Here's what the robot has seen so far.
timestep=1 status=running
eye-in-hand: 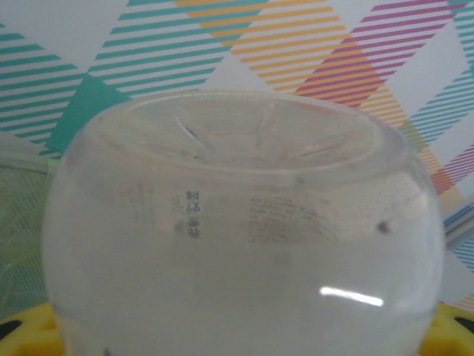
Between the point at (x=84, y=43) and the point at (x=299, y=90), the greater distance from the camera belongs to the point at (x=299, y=90).
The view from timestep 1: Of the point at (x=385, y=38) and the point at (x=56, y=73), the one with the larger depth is the point at (x=385, y=38).
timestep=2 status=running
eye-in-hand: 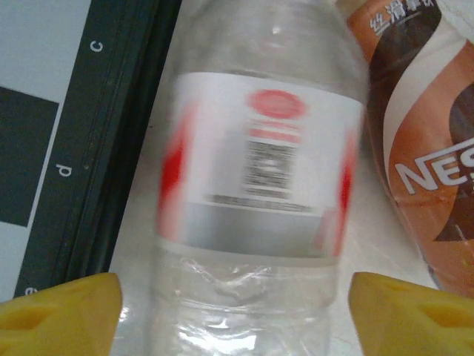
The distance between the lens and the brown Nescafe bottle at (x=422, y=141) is 10.1 cm.
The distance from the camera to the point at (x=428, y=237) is 11.0 cm.
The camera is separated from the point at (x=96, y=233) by 10.4 cm.
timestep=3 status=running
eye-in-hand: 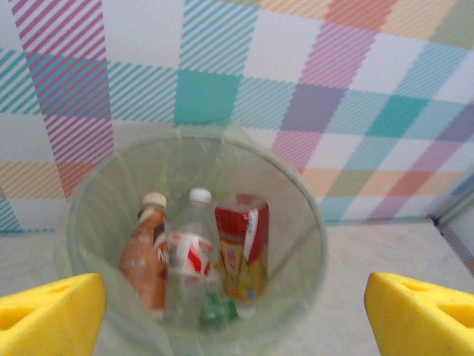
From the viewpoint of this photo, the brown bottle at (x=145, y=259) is 32.8 cm away.
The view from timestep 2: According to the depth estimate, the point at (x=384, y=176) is 12.3 cm from the camera.
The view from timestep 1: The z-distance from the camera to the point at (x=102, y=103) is 25.9 cm.
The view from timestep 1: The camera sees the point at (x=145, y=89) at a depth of 26.3 cm.
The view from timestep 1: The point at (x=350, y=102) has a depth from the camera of 34.4 cm.
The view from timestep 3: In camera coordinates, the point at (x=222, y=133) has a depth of 38.8 cm.
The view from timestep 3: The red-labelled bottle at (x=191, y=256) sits 37.1 cm from the camera.
